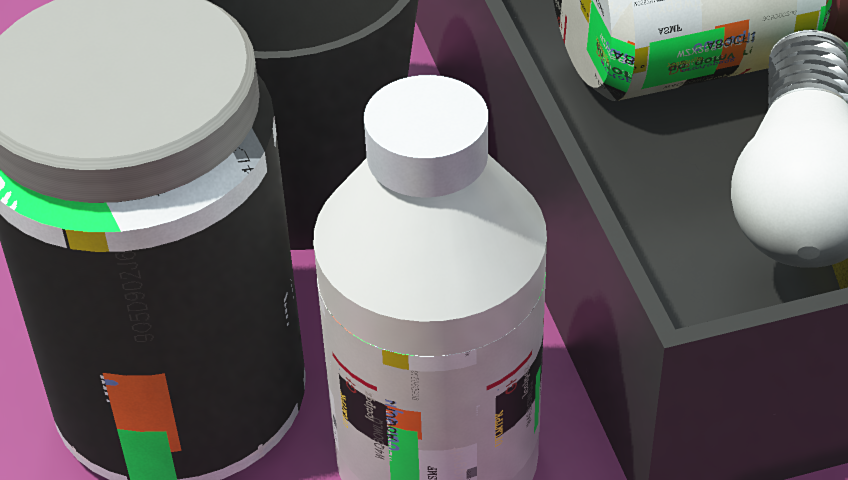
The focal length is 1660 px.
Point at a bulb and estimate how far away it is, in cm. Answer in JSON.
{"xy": [799, 156], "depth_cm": 48.0}
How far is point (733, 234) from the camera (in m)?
0.552
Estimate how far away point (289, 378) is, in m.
0.485
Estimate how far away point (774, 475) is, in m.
0.483
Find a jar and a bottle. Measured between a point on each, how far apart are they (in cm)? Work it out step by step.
Jar: at (149, 235), depth ≈ 40.8 cm
Bottle: at (432, 296), depth ≈ 40.7 cm
Offset in the image plane ≈ 7.1 cm
Depth offset = 40.8 - 40.7 = 0.1 cm
Straight-line distance = sqrt(offset in the image plane^2 + depth offset^2) = sqrt(7.1^2 + 0.1^2) = 7.1 cm
